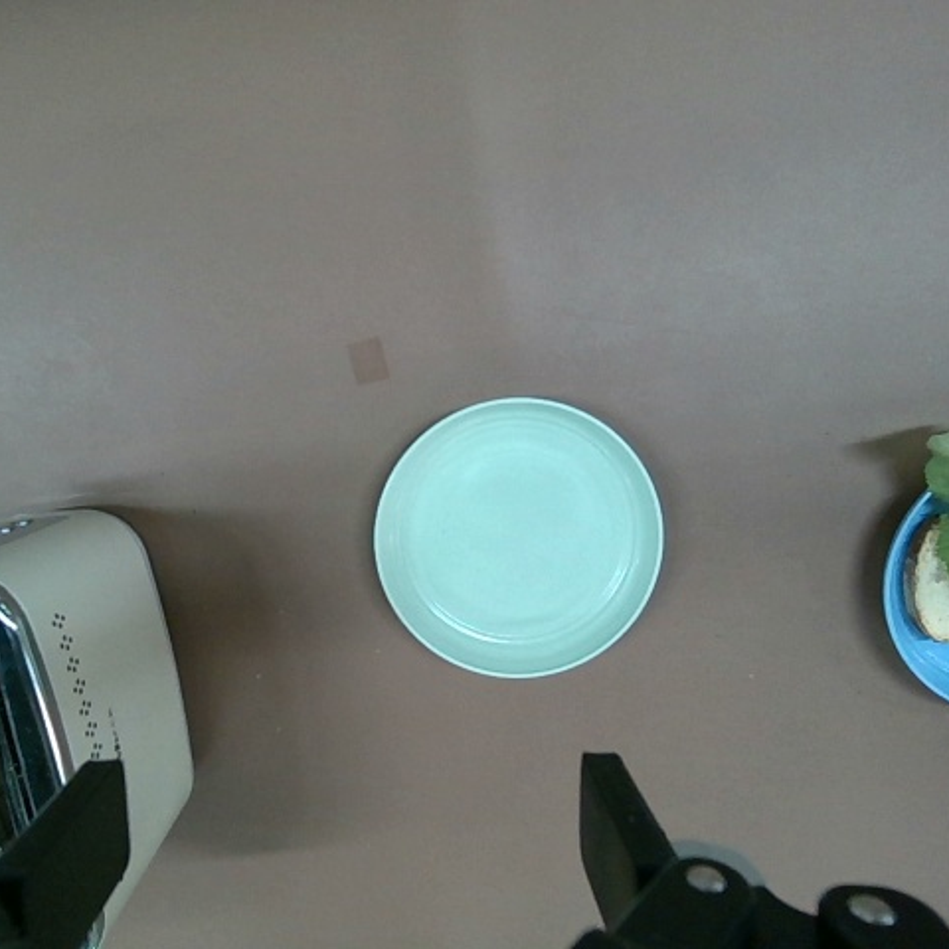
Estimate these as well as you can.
Query: To bring the bread slice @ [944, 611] to the toaster, should the robot move it toward the left or the right side of the image?
Result: Left
Query: Answer right or left: where is the mint-green plate @ [517, 522] relative to the toaster in the photo?
Result: Right
Query: is the mint-green plate @ [517, 522] more than 10 cm across
True or false?
Result: True
